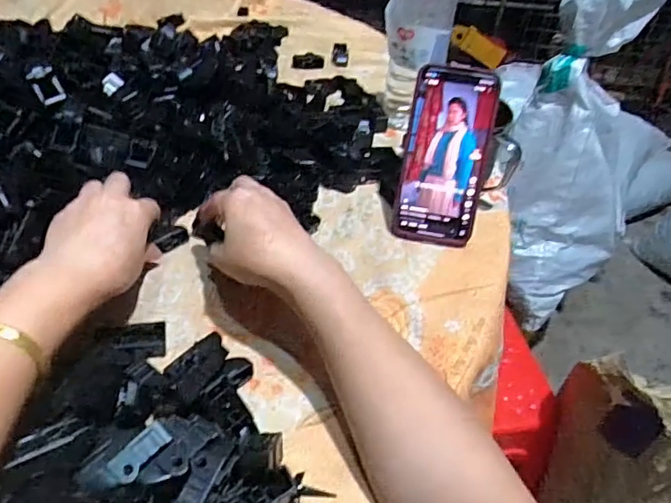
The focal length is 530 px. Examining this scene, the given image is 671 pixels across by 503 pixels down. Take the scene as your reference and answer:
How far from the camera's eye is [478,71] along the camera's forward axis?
469 mm

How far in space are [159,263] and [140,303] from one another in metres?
0.044

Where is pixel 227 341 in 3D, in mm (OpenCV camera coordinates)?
(-84, 70, 408)

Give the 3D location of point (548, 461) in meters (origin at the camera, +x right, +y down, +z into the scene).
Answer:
(0.312, 0.308, 0.770)

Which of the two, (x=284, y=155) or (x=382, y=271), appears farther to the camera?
(x=284, y=155)

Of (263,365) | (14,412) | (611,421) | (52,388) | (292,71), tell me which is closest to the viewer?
(14,412)

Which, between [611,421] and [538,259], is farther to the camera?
[538,259]

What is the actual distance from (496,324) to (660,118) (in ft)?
5.225

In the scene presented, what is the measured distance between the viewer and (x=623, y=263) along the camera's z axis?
50.91 inches

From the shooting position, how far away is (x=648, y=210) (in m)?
1.317

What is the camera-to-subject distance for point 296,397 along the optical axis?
38.0cm

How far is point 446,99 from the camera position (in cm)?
47.6

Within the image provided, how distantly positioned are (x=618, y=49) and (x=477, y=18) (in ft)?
4.202

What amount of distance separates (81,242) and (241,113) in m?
0.248

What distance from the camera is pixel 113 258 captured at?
355 millimetres

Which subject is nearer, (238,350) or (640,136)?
(238,350)

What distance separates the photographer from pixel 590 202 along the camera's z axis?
2.979ft

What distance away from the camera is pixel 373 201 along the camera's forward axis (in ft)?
1.768

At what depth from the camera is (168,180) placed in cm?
48.0

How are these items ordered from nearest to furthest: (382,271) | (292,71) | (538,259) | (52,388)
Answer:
(52,388) < (382,271) < (292,71) < (538,259)

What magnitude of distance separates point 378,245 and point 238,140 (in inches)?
6.85

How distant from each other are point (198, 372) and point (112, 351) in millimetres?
81

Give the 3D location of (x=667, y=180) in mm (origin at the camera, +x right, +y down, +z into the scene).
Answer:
(781, -167, 1239)
